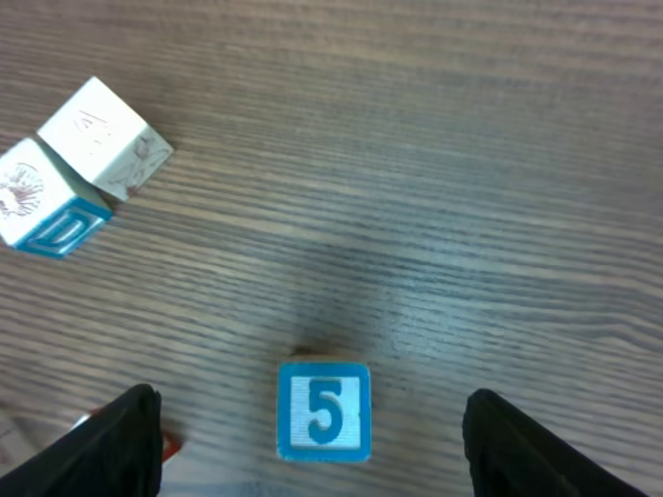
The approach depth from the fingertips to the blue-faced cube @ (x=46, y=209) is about 7.9 centimeters.
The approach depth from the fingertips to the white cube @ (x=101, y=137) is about 9.3 centimeters.
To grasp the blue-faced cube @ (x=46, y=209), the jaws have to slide left.
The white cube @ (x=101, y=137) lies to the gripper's left.
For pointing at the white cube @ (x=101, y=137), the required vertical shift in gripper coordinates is up.
